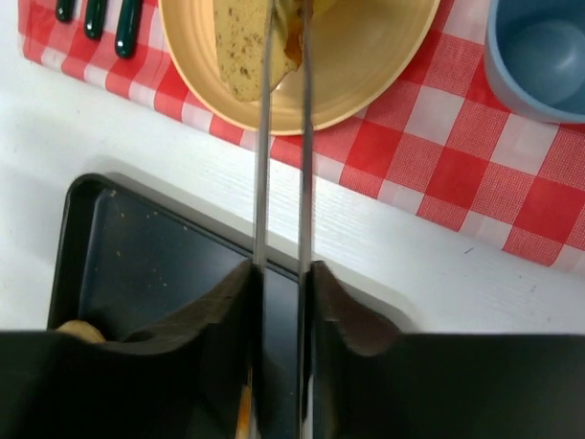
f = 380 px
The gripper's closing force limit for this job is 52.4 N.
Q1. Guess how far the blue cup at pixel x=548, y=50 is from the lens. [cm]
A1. 21.6 cm

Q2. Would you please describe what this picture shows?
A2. A gripper with two long, thin metal fingers reaches over a white surface towards food on a yellow plate, with a red and white checked cloth, a blue cup and a dark tray nearby.

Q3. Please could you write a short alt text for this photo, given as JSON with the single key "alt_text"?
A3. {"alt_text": "Gripper reaching towards food on a yellow plate set on a red and white checked cloth, with a dark tray below"}

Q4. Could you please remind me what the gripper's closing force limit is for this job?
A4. The closing force limit for this job is 52.4 N.

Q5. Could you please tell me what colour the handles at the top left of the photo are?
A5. The handles are dark green.

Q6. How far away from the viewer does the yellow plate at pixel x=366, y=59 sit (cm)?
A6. 24.5 cm

